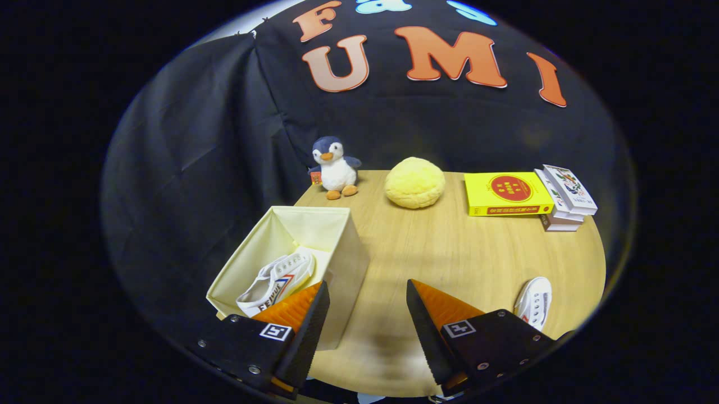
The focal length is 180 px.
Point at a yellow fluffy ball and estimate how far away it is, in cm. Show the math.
Location: (415, 182)
Opposite edges: (386, 176), (443, 190)
Size in pixels = sqrt((443 - 386)**2 + (190 - 176)**2) = 59 px
Actual size ~ 15.5 cm
Depth = focal length * actual size / size in pixels = 180 * 15.5 / 59 = 47.3 cm
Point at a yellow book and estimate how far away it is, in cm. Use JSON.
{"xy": [508, 193], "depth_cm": 38.4}
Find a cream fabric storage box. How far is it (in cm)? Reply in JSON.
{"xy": [342, 252], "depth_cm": 26.4}
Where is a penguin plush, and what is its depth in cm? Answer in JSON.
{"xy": [335, 167], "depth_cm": 55.9}
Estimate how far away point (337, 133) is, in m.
0.775
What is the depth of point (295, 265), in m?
0.344
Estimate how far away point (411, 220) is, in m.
0.462
